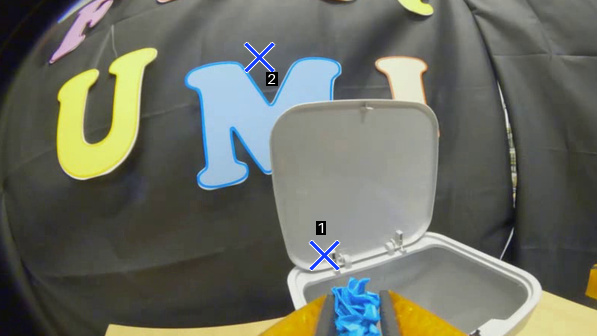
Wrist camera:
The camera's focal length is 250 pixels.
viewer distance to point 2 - 547 mm
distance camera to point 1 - 266 mm
